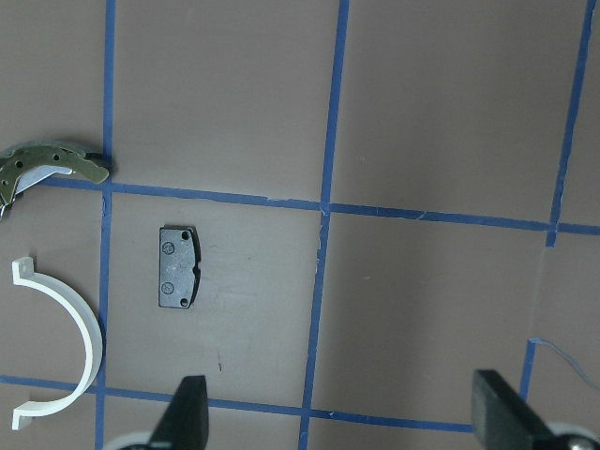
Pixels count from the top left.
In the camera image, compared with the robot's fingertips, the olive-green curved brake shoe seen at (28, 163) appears higher.
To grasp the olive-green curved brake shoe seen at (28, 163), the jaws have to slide left.
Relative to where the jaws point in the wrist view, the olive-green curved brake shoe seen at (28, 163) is 3.5 inches up.
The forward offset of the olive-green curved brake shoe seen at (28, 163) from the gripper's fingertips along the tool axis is 12.0 inches.
